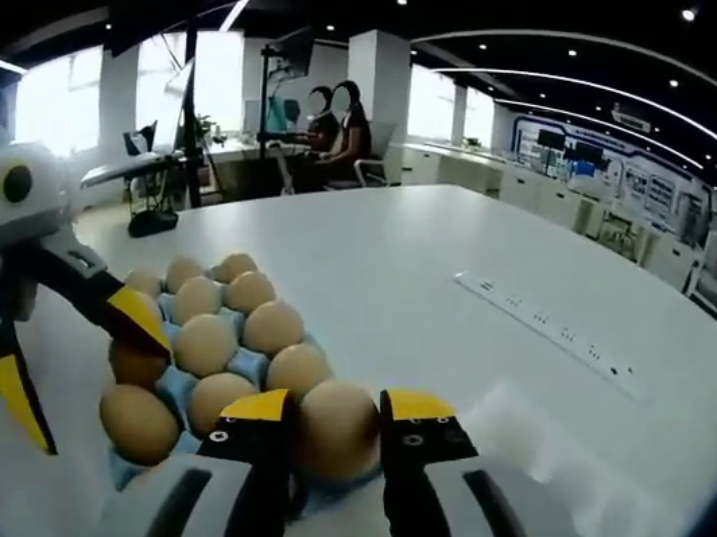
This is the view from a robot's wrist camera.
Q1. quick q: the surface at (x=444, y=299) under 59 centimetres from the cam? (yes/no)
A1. yes

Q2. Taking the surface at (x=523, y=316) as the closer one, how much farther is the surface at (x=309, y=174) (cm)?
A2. Relative to the camera, the surface at (x=309, y=174) is deeper than the surface at (x=523, y=316) by 169.8 centimetres.

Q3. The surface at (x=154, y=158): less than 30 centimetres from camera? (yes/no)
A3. no

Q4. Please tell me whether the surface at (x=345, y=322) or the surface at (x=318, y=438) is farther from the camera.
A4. Measured from the camera, the farther of the surface at (x=345, y=322) and the surface at (x=318, y=438) is the surface at (x=345, y=322).

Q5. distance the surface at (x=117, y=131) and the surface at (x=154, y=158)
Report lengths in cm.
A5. Measured in 3D, the distance from the surface at (x=117, y=131) to the surface at (x=154, y=158) is 403.3 centimetres.

